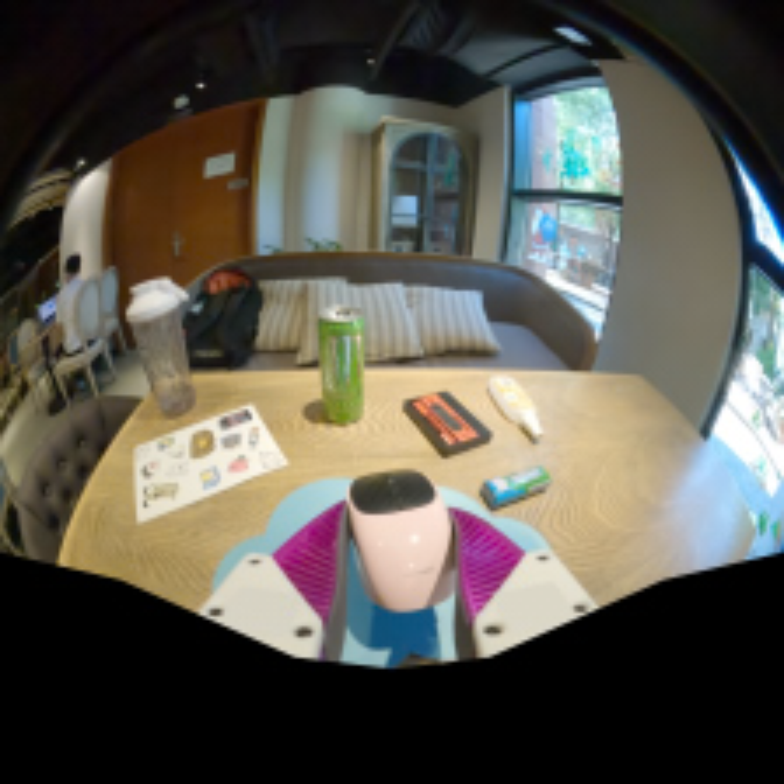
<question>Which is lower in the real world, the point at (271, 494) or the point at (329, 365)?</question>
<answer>the point at (271, 494)</answer>
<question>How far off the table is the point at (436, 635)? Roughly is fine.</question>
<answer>0 cm</answer>
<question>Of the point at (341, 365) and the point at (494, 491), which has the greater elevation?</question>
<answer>the point at (341, 365)</answer>
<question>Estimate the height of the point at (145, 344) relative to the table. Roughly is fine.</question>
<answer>13 cm</answer>
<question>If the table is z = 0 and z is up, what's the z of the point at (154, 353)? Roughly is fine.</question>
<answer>12 cm</answer>
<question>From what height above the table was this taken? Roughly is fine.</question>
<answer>27 cm</answer>
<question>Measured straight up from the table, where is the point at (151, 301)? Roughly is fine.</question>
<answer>19 cm</answer>
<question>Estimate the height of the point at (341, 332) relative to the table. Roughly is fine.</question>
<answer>13 cm</answer>
